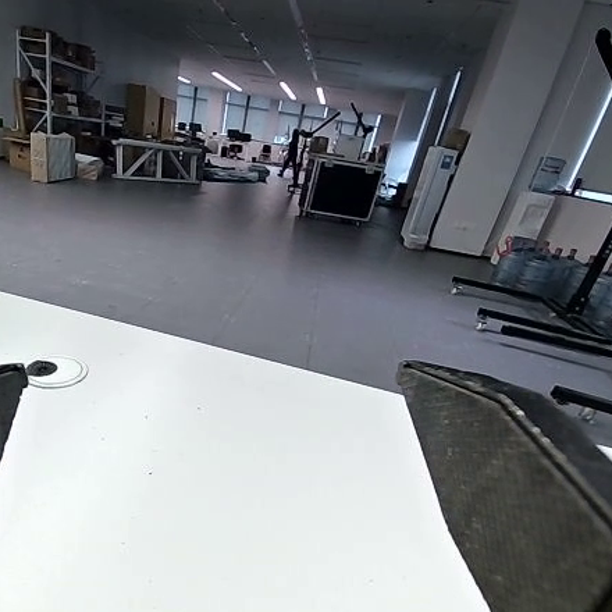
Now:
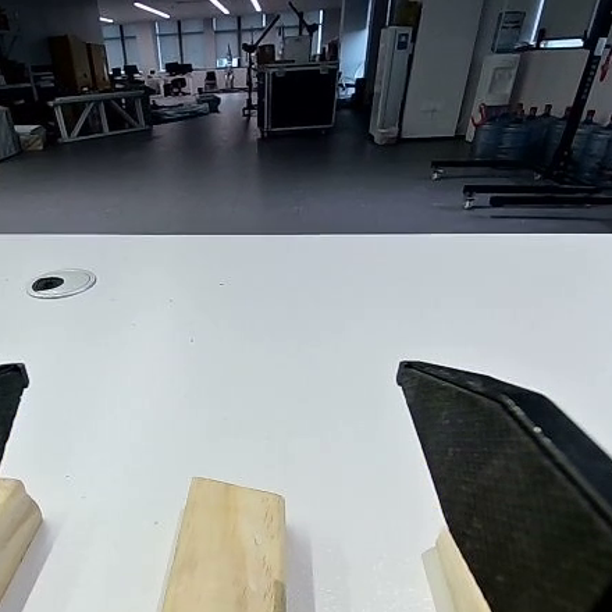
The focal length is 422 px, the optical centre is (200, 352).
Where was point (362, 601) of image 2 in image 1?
out of view
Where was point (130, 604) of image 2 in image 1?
out of view
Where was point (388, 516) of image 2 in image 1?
out of view
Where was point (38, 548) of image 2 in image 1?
out of view
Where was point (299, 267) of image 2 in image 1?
[269, 408]
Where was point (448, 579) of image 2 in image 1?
out of view
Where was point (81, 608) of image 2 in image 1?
out of view
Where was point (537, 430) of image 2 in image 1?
on the gripper
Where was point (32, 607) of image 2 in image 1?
out of view
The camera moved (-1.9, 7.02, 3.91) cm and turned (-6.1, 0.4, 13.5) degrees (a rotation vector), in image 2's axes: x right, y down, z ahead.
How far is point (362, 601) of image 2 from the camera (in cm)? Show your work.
Same point in image 1: out of view, so can't triangulate
Depth by eye ≈ 14.7 cm
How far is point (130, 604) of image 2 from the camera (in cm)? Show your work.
Same point in image 1: out of view, so can't triangulate
Depth by eye ≈ 15.0 cm
